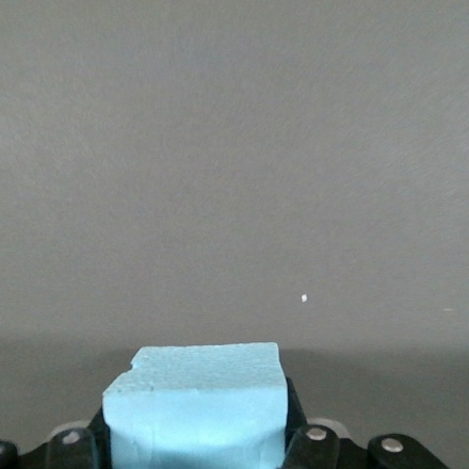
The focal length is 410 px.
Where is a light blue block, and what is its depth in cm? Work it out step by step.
Position in the image: (194, 416)
Edge pixels: (109, 427), (284, 427)
Span in the image = 284 − 109 = 175 px
Actual span ≈ 5.2 cm
Distance = focal length × actual span / span in the image = 410 × 5.2 / 175 = 12.2 cm
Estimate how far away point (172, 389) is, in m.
0.124
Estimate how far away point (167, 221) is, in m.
0.215
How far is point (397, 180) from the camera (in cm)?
21.0
